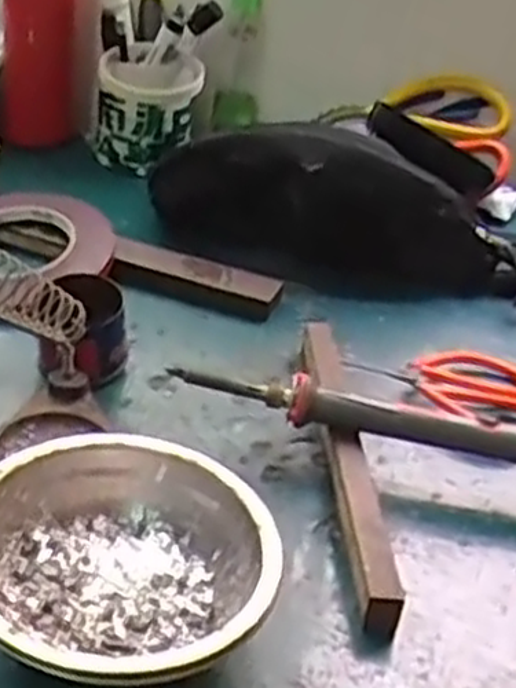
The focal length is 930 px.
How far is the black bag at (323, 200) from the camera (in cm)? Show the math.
Edges: (149, 176), (496, 264)
True size ≈ 26.2 cm
Size in the image = √((496 - 149)² + (264 - 176)²) = 358 px
Depth = focal length · true size / size in the image = 930 · 26.2 / 358 = 68.1 cm
